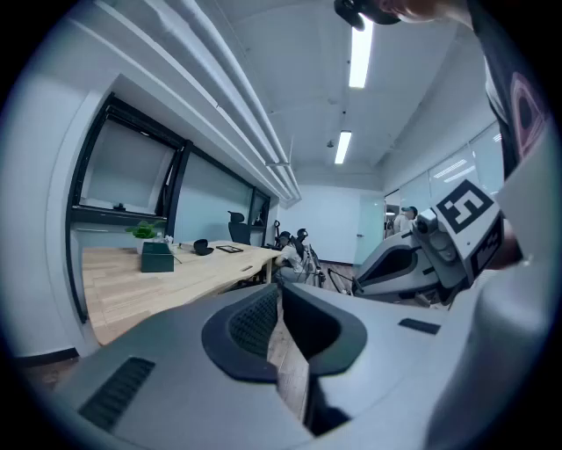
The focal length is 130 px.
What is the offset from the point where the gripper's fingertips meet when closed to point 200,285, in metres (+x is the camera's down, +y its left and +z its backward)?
(0.203, 0.323, -0.341)

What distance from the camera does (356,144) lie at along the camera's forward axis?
117.91 inches

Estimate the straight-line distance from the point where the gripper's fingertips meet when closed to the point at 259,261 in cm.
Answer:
86.5

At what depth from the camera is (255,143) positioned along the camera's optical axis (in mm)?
1560

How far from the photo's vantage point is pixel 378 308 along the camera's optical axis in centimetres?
5.1

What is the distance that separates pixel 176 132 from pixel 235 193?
141.8cm

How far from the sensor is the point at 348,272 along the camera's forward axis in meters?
3.341

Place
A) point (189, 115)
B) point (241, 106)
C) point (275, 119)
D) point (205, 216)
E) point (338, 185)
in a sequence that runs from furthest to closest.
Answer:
point (338, 185)
point (275, 119)
point (205, 216)
point (241, 106)
point (189, 115)

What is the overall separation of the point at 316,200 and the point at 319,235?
3.751ft

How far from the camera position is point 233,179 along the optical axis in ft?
7.144

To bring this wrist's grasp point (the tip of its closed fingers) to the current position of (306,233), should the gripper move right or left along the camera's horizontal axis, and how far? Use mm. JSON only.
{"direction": "right", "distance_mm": 524}

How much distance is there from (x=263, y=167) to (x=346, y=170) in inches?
129.36

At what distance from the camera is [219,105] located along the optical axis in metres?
0.918

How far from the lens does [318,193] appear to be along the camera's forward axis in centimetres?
429.6

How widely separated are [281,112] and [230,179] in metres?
1.670

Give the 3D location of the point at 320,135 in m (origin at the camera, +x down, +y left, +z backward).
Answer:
(-2.061, -0.997, -2.778)

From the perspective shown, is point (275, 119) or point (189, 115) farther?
point (275, 119)

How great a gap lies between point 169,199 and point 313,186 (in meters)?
4.090

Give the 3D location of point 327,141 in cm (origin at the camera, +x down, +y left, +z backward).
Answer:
(-203.4, -121.7, -297.5)

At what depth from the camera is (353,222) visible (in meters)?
3.958

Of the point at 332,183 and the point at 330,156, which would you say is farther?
the point at 332,183

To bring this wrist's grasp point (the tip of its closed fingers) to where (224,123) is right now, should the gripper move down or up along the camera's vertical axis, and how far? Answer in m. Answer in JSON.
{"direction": "up", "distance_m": 1.127}

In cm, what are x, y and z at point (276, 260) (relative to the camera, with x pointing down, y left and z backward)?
(59.0, 5.1, -192.0)

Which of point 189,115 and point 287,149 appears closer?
point 189,115

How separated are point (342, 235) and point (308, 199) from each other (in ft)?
5.377

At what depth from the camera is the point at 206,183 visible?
1637 millimetres

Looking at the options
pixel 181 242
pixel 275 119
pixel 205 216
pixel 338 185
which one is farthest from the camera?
pixel 338 185
